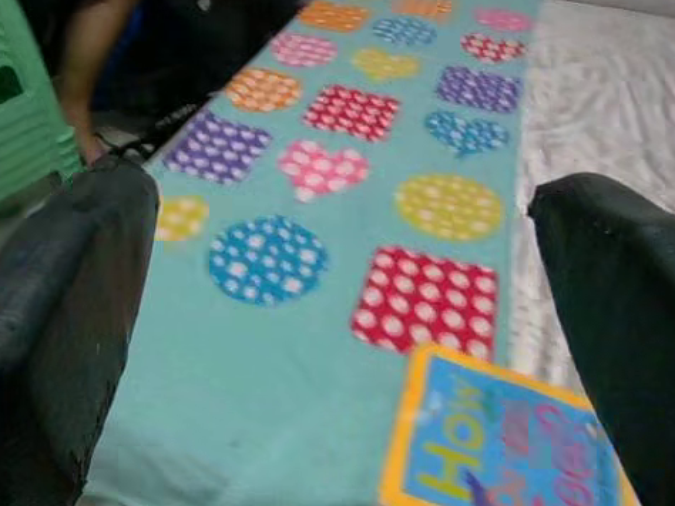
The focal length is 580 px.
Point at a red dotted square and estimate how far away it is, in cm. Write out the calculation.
Position in the image: (419, 297)
Opposite edges: (362, 291), (494, 321)
Span in the image = √((494 − 362)² + (321 − 291)²) = 135 px
Real span ≈ 13.2 cm
Depth = focal length × real span / span in the image = 580 × 13.2 / 135 = 56.7 cm
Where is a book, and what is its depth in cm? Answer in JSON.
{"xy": [489, 439], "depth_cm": 47.0}
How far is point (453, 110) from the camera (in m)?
0.92
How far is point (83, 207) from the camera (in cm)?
7.5
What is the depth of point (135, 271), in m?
0.09
